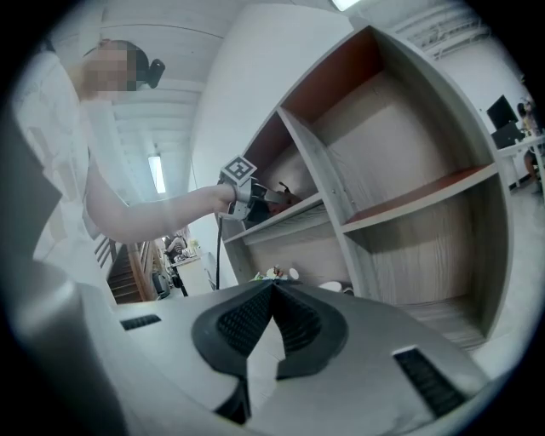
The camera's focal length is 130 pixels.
Prompt: Which is closer to where the photo was taken from, the point at [330, 237] or the point at [256, 270]?
Options: the point at [256, 270] | the point at [330, 237]
Response: the point at [330, 237]

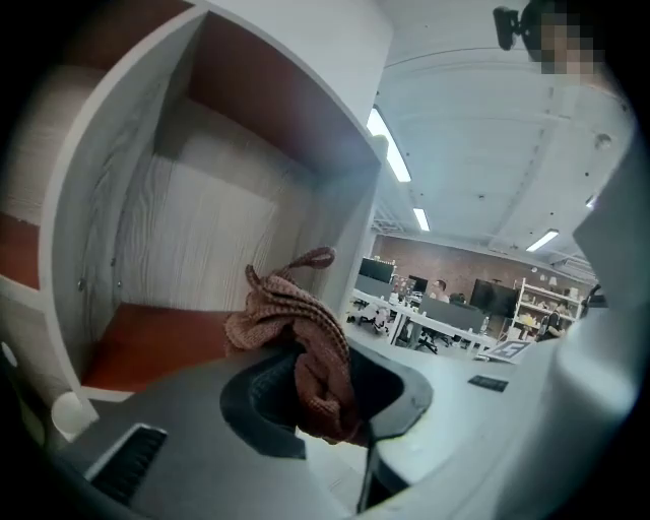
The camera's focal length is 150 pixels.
Prompt: Which is closer to where the photo was taken from, the point at [208, 137] or the point at [287, 298]?
Options: the point at [208, 137] | the point at [287, 298]
Response: the point at [287, 298]

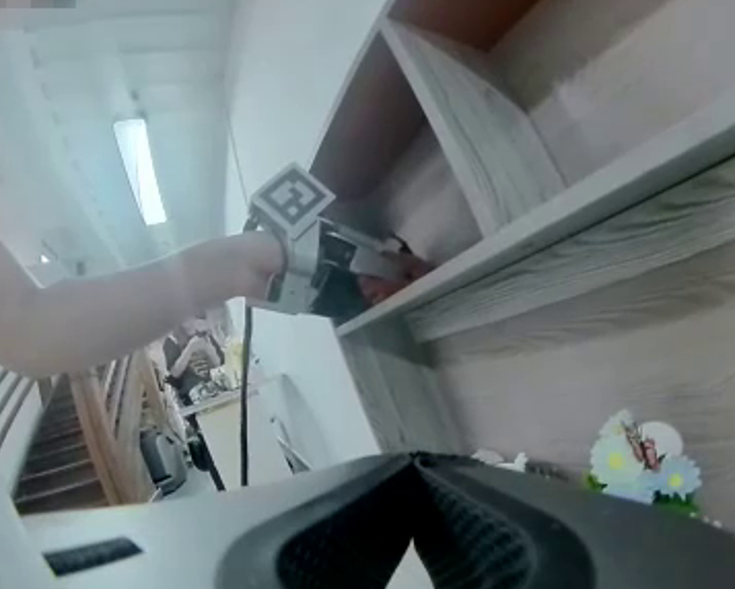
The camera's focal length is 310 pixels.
Prompt: Which is closer to where the photo was taken from, the point at [583, 159] or the point at [194, 390]?
Options: the point at [583, 159] | the point at [194, 390]
Response: the point at [583, 159]

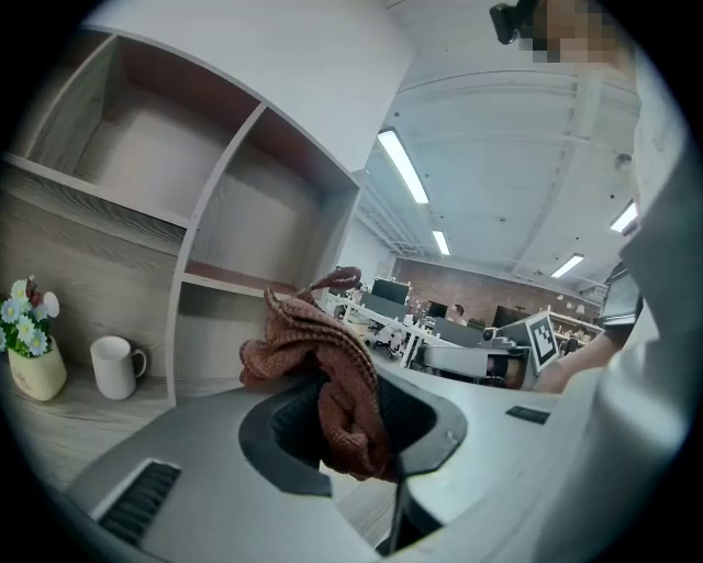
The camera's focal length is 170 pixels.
Prompt: Which is closer to where the photo was taken from, the point at [434, 332] or the point at [389, 261]?
Options: the point at [434, 332] | the point at [389, 261]
Response: the point at [434, 332]

